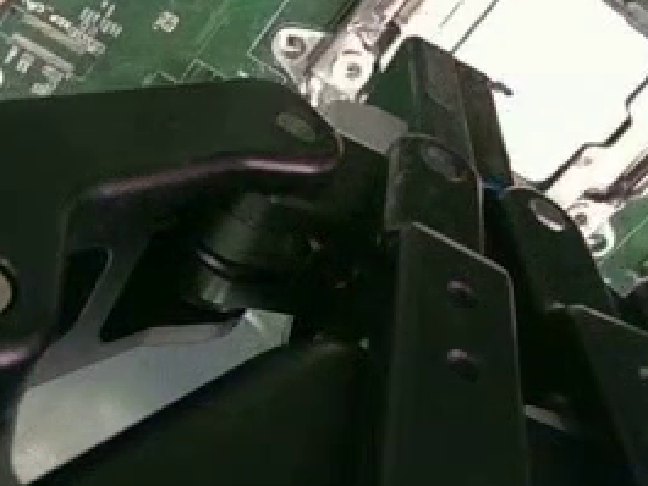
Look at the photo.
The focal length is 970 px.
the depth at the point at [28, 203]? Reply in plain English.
Seen from the camera, the point at [28, 203] lies at a depth of 8.2 cm.
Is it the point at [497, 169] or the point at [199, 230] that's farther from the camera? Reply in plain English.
Between the point at [497, 169] and the point at [199, 230], the more distant from the lens is the point at [497, 169].
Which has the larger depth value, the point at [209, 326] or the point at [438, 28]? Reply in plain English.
Checking the point at [209, 326] against the point at [438, 28], the farther from the camera turns out to be the point at [438, 28].
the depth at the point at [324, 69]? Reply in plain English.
The point at [324, 69] has a depth from the camera of 21.5 cm.
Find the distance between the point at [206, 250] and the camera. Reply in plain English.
The depth of the point at [206, 250] is 10.7 cm.
